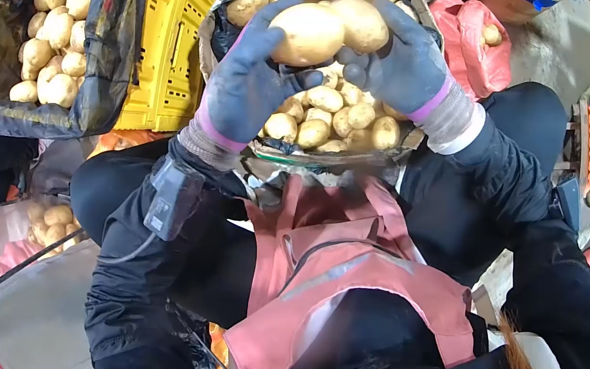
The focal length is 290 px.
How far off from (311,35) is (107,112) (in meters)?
0.341

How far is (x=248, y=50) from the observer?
0.217 metres

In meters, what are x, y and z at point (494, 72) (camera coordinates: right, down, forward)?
(0.528, -0.282, 0.598)

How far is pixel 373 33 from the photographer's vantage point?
0.246 metres

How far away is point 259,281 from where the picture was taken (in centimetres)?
43.2

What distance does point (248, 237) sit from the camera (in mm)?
474

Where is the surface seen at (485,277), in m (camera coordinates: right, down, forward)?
(0.702, 0.360, 0.881)

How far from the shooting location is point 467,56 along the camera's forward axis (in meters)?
0.509

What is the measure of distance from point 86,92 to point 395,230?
0.544 m

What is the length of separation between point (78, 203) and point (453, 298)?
464 mm

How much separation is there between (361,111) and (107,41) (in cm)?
47.9

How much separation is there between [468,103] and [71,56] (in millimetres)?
730

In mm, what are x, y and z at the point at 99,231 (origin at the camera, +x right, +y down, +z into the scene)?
(-242, 63, 302)

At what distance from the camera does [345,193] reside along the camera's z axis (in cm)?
76.2

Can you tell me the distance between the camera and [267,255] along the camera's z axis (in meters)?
0.463

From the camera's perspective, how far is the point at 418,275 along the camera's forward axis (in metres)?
0.317

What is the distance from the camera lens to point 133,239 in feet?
0.860
